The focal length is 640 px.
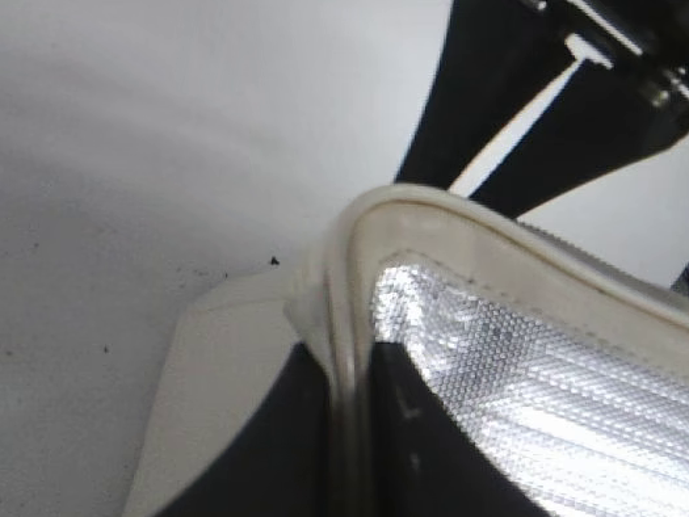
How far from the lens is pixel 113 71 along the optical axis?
239 millimetres

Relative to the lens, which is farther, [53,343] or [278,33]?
[278,33]

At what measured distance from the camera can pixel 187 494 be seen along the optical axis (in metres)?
0.07

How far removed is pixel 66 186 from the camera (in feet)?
0.75

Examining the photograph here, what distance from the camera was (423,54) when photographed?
0.29 m

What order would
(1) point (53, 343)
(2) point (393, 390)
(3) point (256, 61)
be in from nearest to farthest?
(2) point (393, 390)
(1) point (53, 343)
(3) point (256, 61)

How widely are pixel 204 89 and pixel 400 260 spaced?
0.553 feet

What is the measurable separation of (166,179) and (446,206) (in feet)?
0.51

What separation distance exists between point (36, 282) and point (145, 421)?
0.200 feet

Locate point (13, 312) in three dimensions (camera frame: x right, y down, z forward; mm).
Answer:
(-111, 18, 218)

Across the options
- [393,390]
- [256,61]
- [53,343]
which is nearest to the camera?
[393,390]

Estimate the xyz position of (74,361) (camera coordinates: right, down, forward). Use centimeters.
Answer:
(-9.2, 3.5, 22.3)

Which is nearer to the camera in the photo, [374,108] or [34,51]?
[34,51]

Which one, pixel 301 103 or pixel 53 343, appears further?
pixel 301 103

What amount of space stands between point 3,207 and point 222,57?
99 millimetres

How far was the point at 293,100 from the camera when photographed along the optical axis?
0.27 metres

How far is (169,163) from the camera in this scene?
0.796 feet

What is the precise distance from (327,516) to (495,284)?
48mm

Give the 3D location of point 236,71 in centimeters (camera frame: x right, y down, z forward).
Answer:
(-4.4, -7.6, 25.7)

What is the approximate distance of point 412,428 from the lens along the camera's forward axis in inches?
3.50

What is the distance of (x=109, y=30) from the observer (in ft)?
0.79

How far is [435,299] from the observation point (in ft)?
0.37

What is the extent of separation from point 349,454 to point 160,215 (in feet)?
0.53
